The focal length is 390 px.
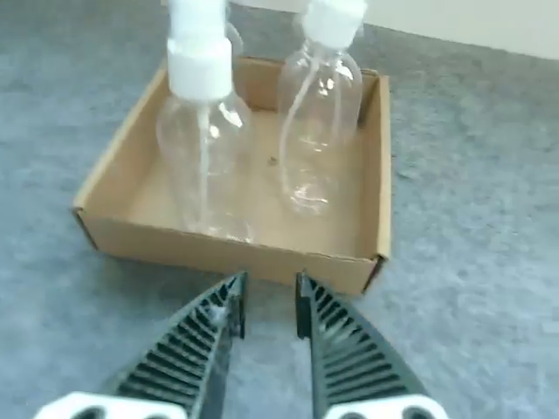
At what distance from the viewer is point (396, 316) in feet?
0.673

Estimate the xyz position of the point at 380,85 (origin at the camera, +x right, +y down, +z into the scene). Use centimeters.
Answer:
(6.1, -8.4, 26.7)

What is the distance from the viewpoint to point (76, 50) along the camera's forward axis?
1.147ft

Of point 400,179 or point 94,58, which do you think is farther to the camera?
point 94,58

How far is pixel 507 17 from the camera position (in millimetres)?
363

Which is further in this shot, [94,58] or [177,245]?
[94,58]

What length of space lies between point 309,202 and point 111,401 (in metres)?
0.191

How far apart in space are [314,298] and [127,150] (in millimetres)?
161

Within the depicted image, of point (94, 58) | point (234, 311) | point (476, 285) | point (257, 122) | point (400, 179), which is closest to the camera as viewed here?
point (234, 311)

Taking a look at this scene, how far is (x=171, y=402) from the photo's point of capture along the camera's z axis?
0.074m

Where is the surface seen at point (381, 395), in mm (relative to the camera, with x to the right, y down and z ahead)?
(19, 38, 80)

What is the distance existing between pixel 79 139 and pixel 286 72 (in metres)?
0.167

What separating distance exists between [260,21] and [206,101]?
0.954 feet

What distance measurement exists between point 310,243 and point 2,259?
0.169 meters

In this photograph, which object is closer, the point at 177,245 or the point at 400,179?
the point at 177,245

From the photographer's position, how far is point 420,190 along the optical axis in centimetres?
26.2

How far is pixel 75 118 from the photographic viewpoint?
29.0 centimetres

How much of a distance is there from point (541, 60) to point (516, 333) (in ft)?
0.979

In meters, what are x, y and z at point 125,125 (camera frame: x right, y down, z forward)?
(-0.094, -0.049, 0.226)

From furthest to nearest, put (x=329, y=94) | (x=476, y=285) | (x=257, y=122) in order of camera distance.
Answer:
(x=257, y=122) > (x=476, y=285) > (x=329, y=94)

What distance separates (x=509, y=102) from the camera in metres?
0.331

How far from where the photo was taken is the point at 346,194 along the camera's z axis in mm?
255

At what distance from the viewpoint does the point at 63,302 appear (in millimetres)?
200
